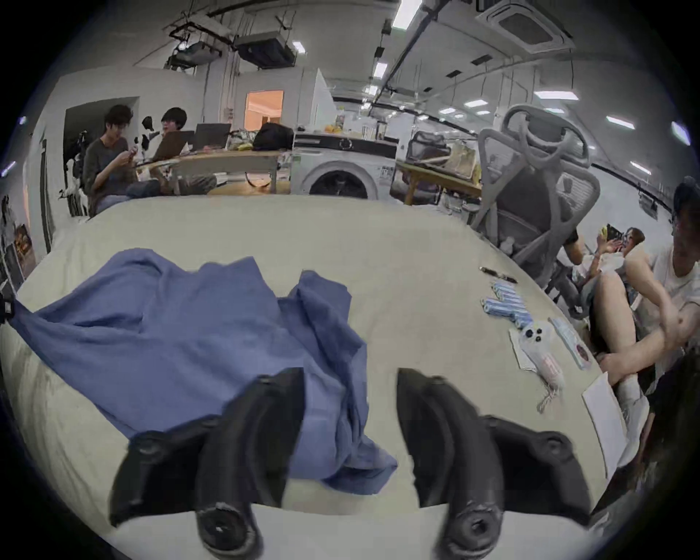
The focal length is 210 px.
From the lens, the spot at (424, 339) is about 26.3 centimetres away.
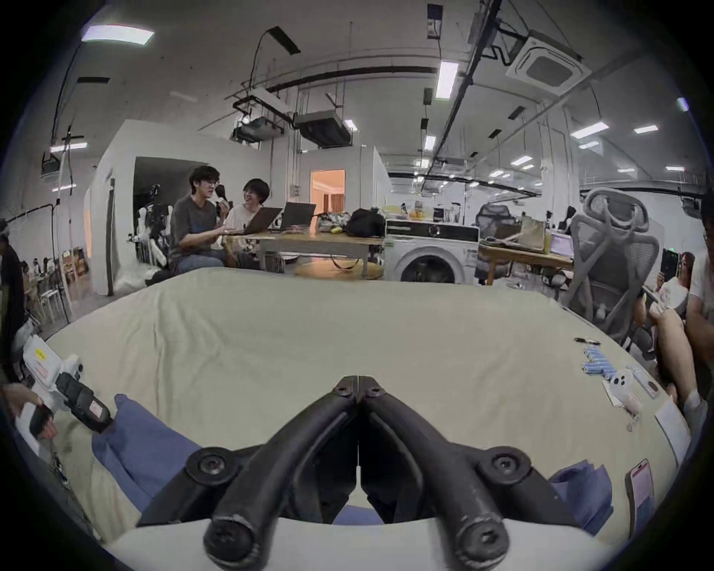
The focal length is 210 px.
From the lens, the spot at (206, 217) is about 133.9 centimetres away.
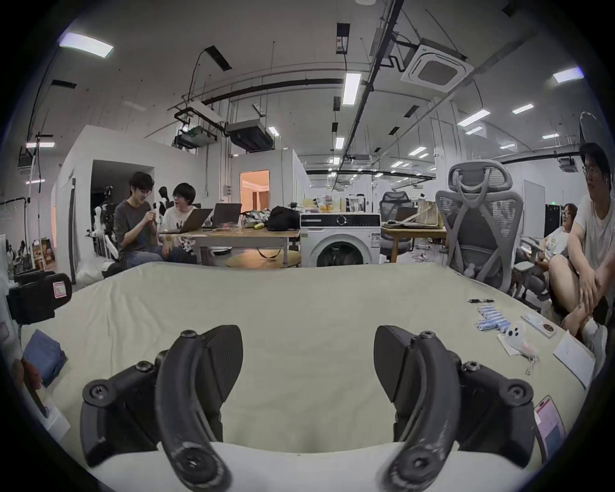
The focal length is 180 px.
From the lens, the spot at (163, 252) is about 128.6 centimetres away.
